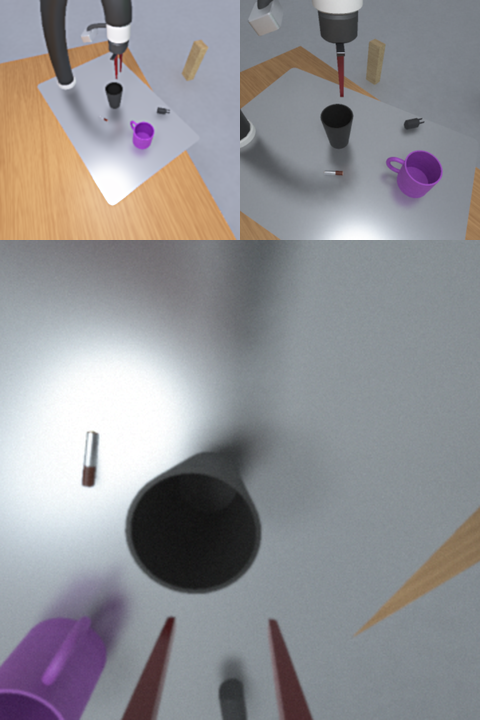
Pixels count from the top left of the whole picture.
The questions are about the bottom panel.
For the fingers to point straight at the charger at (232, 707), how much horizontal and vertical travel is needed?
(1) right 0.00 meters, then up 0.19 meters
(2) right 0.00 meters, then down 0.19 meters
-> (2)
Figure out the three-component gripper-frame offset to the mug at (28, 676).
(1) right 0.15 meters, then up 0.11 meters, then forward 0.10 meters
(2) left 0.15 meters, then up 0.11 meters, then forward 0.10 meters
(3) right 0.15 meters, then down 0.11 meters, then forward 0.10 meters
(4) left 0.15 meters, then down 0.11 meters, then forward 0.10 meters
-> (4)
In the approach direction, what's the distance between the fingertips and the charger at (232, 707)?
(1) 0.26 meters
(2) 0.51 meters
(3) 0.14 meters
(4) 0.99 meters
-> (3)
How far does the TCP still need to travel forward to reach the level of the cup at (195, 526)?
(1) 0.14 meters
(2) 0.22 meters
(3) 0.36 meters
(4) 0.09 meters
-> (1)
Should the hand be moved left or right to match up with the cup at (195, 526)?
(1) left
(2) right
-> (1)
